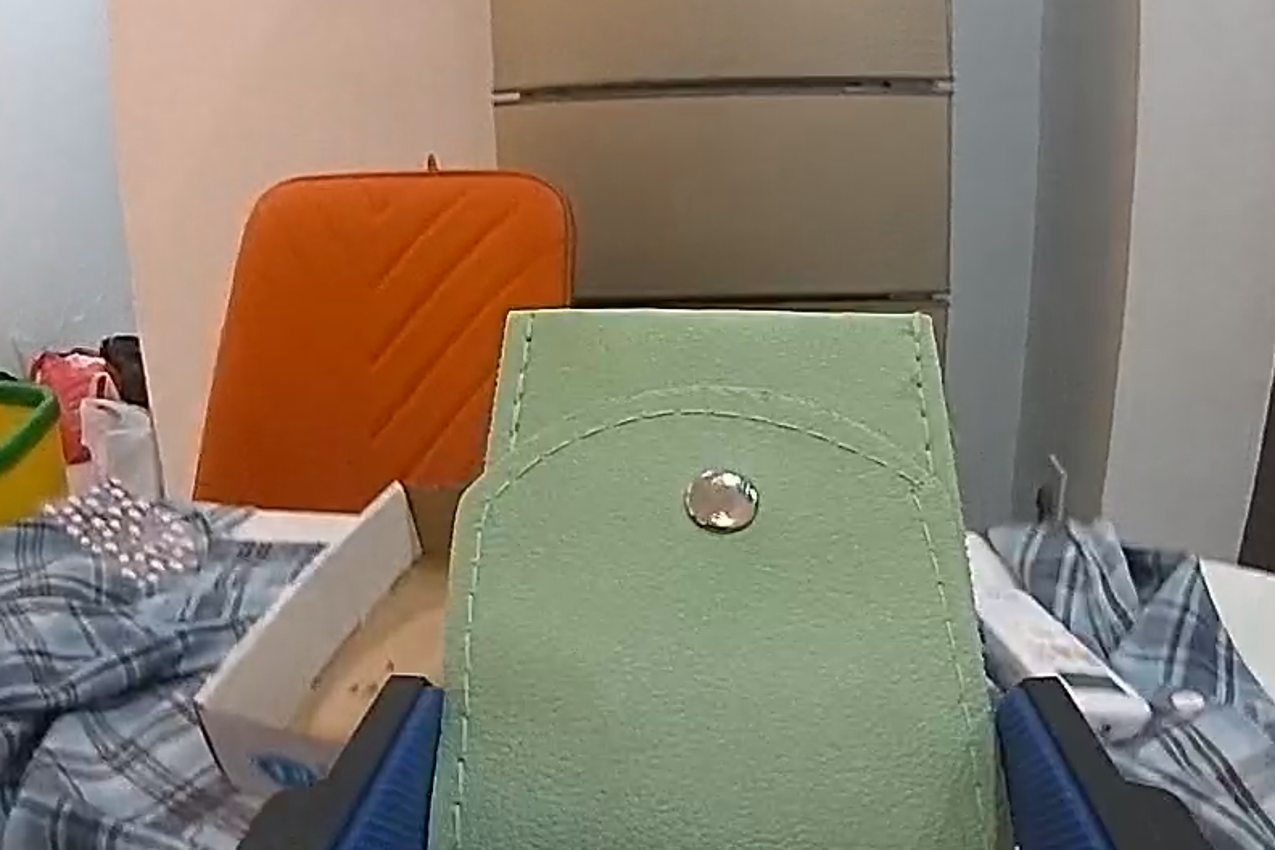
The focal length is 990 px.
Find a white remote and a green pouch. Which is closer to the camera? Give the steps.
White remote: at (1026, 643), depth ≈ 37.4 cm
Green pouch: at (694, 730), depth ≈ 11.5 cm
Depths: 11.5 < 37.4
Closer to the camera: green pouch
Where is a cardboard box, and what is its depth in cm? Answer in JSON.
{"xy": [364, 614], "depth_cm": 42.9}
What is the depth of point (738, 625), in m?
0.12
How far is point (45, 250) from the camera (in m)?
2.80
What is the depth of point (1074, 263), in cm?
139.4
